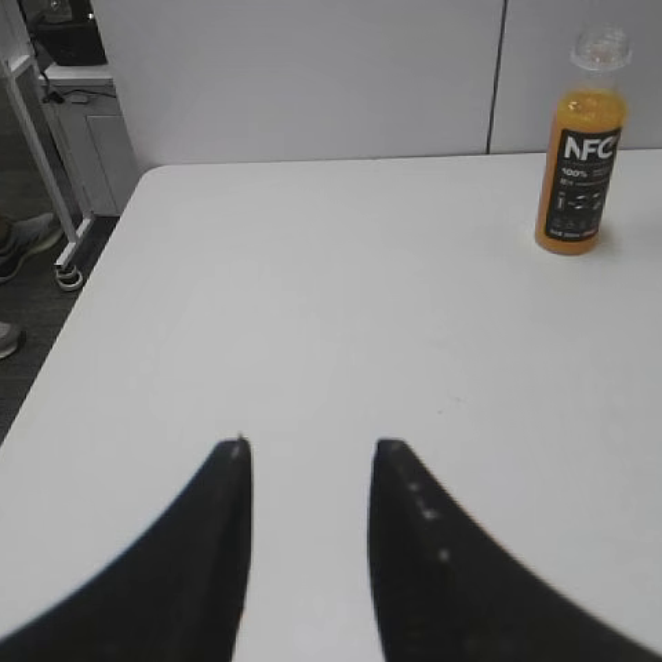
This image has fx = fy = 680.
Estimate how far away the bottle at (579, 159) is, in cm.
50.8
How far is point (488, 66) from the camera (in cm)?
65.7
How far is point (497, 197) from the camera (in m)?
0.642
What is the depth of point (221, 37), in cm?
65.6
